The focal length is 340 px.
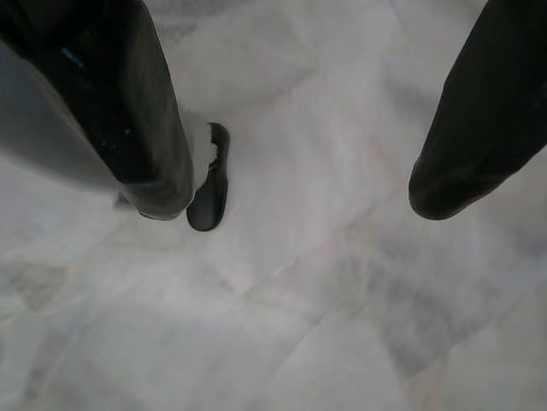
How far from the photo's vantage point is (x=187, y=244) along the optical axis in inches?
24.37

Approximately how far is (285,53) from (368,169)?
0.880 ft

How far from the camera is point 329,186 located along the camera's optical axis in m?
0.630

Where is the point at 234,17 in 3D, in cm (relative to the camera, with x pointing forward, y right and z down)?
(62.4, -7.8, -36.1)

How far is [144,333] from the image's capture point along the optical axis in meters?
0.617

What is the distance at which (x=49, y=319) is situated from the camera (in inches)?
24.14

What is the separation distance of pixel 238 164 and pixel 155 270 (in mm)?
246

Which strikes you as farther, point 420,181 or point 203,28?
point 203,28

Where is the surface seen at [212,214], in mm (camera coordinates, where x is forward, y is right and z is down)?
(598, -113, 8)

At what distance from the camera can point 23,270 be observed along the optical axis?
2.008ft

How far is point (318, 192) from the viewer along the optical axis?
0.629 meters

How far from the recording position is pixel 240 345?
62.3 cm

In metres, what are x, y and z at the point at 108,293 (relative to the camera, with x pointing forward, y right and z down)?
(0.615, -0.310, 0.154)

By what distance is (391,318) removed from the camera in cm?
63.4

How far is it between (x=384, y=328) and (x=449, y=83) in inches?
24.71

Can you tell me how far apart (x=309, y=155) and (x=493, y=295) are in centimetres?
44.7

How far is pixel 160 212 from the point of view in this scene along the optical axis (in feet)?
0.298

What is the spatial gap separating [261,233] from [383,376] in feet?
1.168

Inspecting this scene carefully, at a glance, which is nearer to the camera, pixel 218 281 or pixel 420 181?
pixel 420 181

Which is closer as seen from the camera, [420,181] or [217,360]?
[420,181]

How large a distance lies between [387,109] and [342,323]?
0.413 meters
